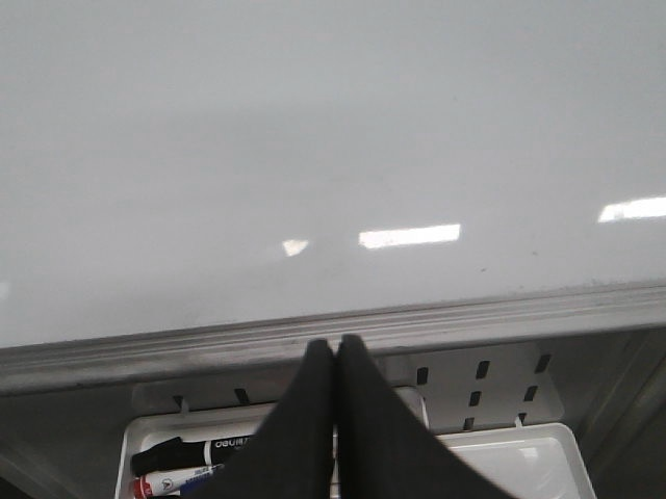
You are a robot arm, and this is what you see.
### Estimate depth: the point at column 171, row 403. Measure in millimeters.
335 millimeters

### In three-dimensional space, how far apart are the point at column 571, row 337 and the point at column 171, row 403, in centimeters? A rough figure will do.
25 centimeters

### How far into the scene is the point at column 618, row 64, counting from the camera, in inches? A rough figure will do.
8 inches

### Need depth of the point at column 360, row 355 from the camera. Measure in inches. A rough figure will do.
4 inches

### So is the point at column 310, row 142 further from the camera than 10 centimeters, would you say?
yes

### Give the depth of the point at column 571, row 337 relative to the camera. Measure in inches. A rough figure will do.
8 inches

